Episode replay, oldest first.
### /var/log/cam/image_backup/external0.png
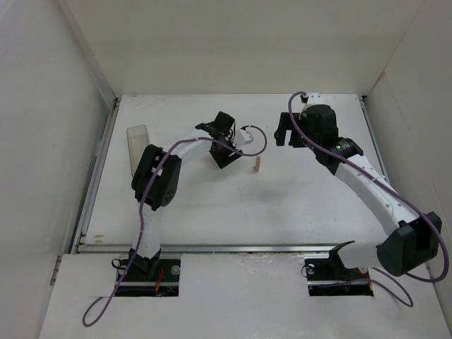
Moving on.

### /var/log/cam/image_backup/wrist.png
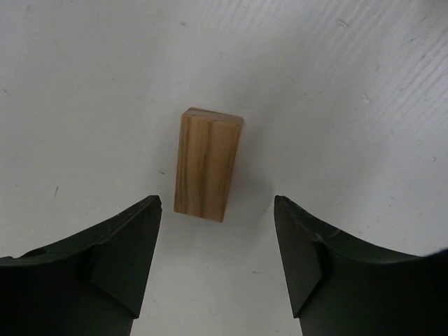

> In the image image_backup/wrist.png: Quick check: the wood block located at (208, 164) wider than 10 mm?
Yes
